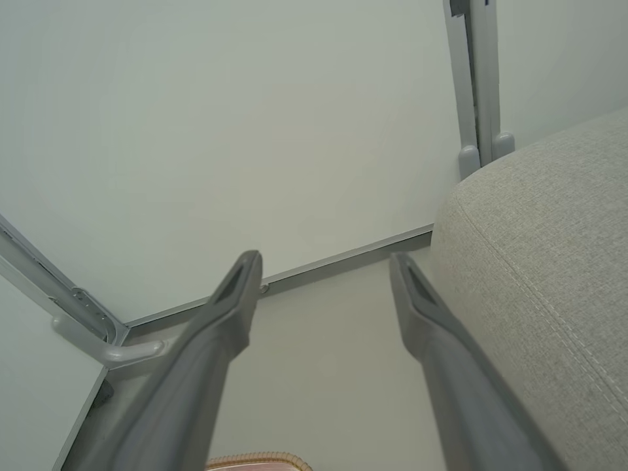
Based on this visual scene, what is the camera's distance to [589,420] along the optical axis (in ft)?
0.633

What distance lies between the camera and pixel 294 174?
2.149ft

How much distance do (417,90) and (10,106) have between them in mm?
728

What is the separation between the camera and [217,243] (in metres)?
0.744

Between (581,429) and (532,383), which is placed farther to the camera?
(532,383)

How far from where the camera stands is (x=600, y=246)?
234mm

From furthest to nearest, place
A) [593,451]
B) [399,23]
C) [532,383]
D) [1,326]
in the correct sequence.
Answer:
1. [1,326]
2. [399,23]
3. [532,383]
4. [593,451]

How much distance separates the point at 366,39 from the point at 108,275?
2.530 feet

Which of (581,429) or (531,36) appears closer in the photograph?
(581,429)

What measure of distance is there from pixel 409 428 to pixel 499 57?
2.105 ft

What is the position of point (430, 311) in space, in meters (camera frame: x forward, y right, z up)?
(0.084, 0.030, -0.020)

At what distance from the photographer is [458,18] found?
1.697 ft

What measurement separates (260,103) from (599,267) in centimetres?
52.9

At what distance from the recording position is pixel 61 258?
747 millimetres

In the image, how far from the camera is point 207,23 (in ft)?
1.647

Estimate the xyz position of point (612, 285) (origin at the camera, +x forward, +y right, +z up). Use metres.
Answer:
(0.213, 0.203, -0.034)

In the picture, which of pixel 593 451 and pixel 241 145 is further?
pixel 241 145

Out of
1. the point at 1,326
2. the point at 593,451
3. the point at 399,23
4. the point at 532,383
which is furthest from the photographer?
the point at 1,326

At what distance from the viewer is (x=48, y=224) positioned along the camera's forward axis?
69.2cm

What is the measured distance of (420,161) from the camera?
65.3 centimetres

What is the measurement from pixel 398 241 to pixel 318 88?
1.279 ft

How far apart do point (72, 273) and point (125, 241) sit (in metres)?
0.185

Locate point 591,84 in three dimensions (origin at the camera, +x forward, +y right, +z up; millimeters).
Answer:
(578, 517, 281)
